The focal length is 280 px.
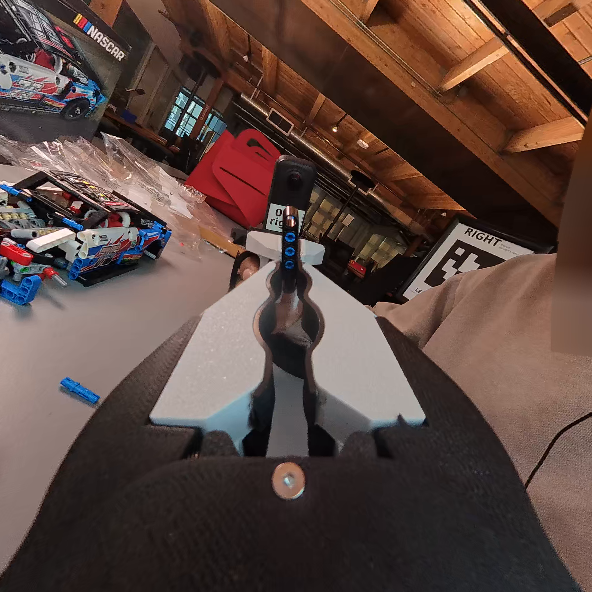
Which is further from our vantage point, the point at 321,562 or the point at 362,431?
the point at 362,431

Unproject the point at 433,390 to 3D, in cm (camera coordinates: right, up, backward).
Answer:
(3.5, -2.4, -7.2)

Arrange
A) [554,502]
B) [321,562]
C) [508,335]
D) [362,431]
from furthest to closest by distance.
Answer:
[508,335] > [554,502] > [362,431] > [321,562]

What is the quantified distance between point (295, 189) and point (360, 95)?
14.260 ft

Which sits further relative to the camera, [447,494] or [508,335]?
[508,335]

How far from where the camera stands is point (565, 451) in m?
0.200

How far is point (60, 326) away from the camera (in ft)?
0.689

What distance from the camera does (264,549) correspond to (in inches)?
1.69

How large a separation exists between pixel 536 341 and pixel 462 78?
13.356ft

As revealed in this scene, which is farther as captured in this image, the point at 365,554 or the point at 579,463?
the point at 579,463

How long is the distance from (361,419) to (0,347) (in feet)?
0.739

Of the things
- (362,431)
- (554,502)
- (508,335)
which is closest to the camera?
(362,431)

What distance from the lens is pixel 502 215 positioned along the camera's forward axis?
4263 mm

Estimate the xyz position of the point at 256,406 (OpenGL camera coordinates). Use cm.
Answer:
(-1.0, -2.8, -7.0)

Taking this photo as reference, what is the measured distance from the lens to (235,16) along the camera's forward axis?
346.3 cm

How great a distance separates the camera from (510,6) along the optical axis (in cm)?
207.1

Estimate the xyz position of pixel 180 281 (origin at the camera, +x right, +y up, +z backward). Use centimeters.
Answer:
(-16.9, 2.1, -40.3)

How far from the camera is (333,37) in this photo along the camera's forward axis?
10.946 ft

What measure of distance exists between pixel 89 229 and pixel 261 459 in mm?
304

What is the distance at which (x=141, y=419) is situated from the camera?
6.4 centimetres

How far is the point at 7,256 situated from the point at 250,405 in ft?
0.854

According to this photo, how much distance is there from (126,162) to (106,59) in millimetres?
196

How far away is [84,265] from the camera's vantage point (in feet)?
0.866
